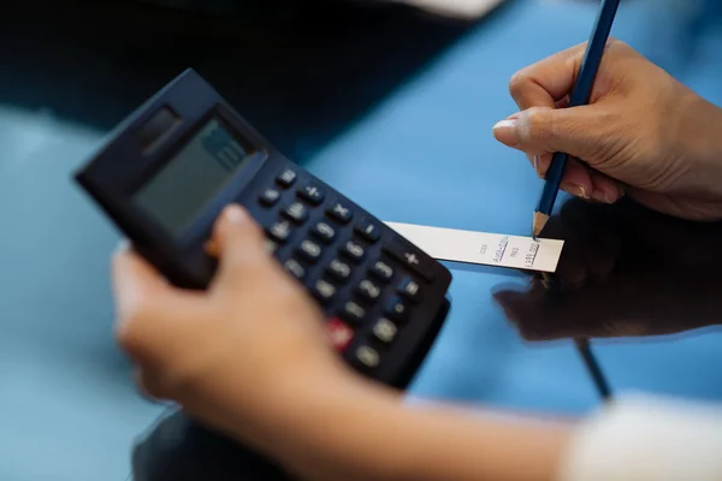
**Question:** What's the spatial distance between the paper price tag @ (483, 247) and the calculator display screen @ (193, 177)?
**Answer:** Around 13.9 cm.

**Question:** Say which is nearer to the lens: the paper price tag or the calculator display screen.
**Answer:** The calculator display screen.

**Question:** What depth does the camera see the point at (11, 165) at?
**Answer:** Around 57.4 cm.

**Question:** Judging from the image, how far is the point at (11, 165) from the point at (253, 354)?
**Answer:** Around 22.6 cm.

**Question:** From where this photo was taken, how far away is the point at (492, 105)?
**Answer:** Around 60.5 cm.

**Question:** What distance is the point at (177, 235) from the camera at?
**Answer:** Around 44.0 cm.

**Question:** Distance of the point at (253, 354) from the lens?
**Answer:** Around 40.3 cm.

